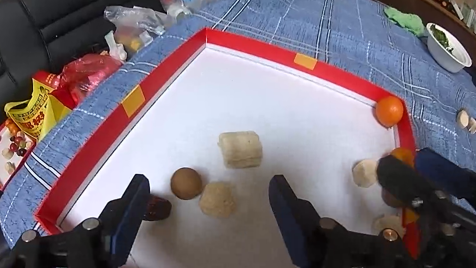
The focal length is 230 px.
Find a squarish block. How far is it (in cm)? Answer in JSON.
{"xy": [240, 148], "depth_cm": 15.1}
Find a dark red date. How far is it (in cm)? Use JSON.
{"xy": [158, 207], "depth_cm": 13.5}
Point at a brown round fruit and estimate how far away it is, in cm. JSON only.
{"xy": [187, 183], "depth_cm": 13.9}
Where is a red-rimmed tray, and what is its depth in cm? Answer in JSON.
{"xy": [171, 60], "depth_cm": 21.8}
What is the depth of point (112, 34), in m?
0.719
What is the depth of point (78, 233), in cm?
6.6
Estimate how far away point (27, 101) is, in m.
0.687
